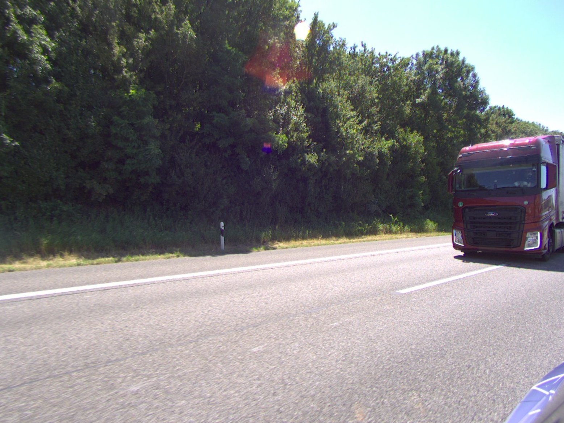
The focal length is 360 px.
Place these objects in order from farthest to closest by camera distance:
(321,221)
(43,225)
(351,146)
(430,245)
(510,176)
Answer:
(351,146) → (321,221) → (430,245) → (510,176) → (43,225)

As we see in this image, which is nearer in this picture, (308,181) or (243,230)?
(243,230)

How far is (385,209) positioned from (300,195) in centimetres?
994

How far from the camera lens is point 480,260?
36.2 feet

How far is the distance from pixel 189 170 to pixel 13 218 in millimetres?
6437

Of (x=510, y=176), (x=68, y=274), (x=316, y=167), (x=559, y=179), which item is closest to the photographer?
(x=68, y=274)

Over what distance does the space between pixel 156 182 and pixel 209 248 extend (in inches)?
161

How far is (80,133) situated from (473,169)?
1415 centimetres

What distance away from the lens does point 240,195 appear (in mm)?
18411

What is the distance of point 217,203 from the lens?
1695 centimetres

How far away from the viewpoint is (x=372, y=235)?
67.2 ft

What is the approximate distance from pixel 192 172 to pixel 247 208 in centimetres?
375

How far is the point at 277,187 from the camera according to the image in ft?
63.9

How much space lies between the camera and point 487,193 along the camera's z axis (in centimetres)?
1189

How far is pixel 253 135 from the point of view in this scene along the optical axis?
16263 mm

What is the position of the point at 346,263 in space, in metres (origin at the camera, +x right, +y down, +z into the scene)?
(1.74, 1.36, 10.00)

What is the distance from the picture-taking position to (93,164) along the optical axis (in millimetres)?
15849

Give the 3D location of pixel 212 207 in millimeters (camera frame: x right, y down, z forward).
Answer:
(-3230, -168, 16376)

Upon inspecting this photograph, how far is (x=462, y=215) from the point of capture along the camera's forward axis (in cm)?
1248

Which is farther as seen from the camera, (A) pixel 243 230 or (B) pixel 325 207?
(B) pixel 325 207

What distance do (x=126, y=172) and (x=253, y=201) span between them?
21.7 ft

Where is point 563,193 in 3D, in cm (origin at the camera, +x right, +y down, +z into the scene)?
(944, -60, 1283)

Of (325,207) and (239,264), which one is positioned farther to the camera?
(325,207)
